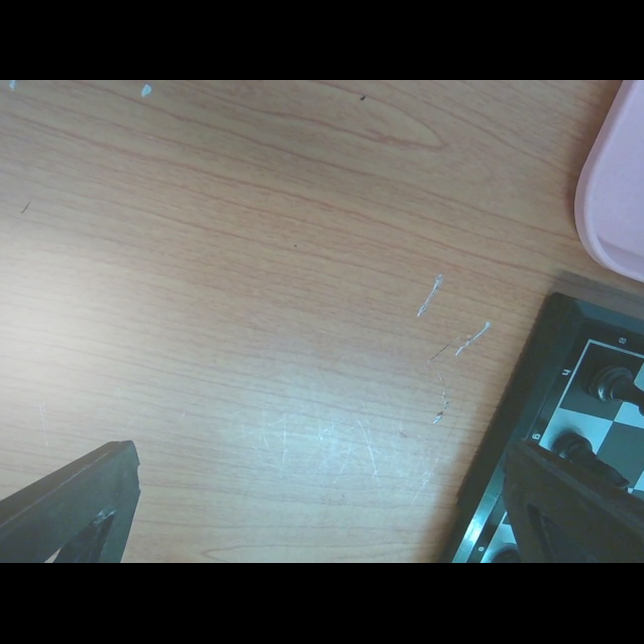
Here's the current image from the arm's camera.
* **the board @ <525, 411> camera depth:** 0.174 m
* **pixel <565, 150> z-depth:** 0.160 m
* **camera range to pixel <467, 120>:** 0.151 m
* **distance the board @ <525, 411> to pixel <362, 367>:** 0.075 m
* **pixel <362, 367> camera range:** 0.172 m
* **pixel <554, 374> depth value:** 0.169 m
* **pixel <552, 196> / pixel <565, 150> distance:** 0.018 m
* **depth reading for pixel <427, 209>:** 0.157 m
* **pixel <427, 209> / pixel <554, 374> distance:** 0.090 m
